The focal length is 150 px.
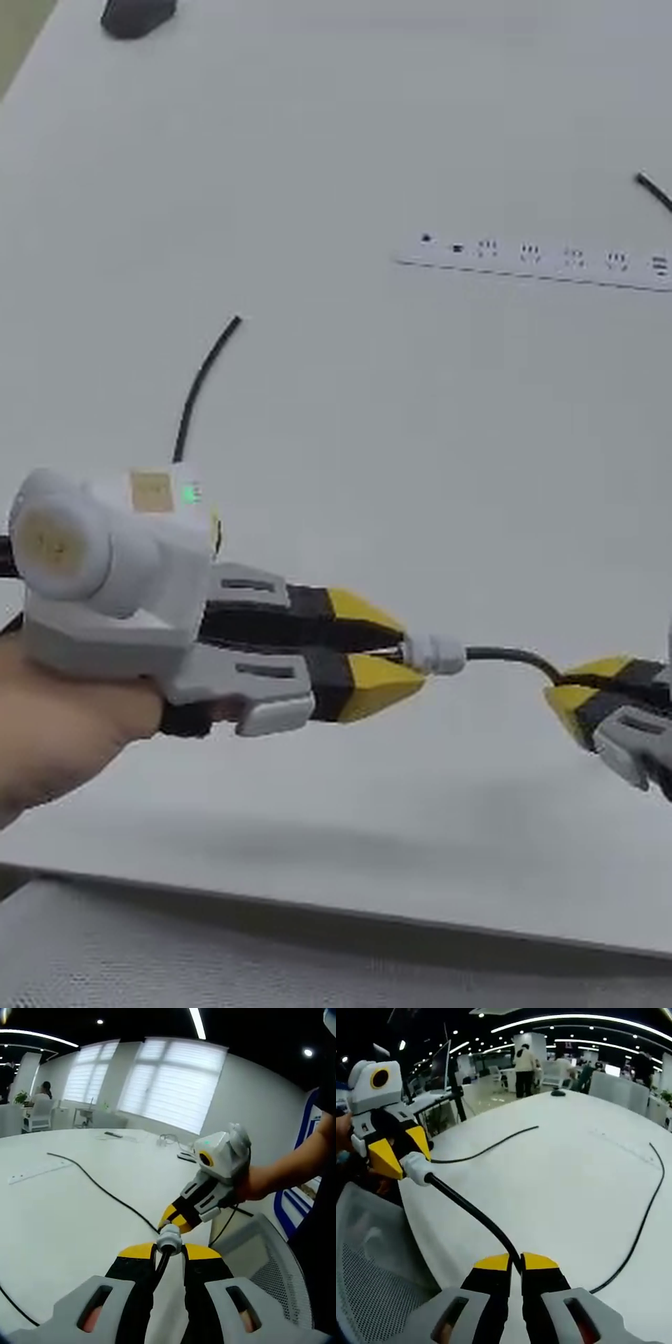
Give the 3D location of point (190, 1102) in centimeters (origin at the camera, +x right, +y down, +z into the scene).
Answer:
(38.6, -126.1, 228.2)

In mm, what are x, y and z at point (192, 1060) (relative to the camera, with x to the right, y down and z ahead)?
(430, -2071, 2041)

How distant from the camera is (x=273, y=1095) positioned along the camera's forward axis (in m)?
1.691

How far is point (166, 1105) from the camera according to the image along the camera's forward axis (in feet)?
7.985

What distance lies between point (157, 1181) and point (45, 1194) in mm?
453

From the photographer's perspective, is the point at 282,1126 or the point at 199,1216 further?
the point at 282,1126

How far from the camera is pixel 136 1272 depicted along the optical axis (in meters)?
0.066

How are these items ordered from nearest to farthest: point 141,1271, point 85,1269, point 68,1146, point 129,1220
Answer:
point 141,1271 → point 85,1269 → point 129,1220 → point 68,1146

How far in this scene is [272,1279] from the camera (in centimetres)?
15.7

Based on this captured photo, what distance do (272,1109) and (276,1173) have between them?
2410 mm

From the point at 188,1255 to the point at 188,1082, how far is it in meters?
2.713

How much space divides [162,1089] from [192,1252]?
9.192 feet

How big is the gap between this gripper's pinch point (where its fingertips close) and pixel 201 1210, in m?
0.113

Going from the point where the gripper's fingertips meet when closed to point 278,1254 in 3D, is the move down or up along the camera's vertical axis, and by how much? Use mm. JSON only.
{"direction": "down", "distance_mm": 82}

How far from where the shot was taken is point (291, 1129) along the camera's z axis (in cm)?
172.0

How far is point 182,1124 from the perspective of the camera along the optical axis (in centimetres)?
243.4

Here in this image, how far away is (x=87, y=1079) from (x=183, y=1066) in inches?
99.70

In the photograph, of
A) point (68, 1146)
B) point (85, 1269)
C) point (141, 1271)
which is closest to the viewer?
point (141, 1271)

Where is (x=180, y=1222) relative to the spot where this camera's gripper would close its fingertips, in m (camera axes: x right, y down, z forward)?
(0.015, 0.012, 0.106)

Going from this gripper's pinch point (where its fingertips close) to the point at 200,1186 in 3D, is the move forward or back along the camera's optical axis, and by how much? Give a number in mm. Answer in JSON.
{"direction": "forward", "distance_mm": 137}

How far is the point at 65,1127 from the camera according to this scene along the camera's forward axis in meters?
2.740

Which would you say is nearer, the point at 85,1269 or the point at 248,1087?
the point at 85,1269

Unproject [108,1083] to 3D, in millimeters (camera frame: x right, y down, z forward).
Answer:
(-1349, -2095, 2662)

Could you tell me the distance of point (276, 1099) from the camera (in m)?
1.693

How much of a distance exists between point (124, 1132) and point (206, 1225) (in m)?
1.356

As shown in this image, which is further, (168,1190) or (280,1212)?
(280,1212)

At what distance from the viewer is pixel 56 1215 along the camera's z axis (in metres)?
0.274
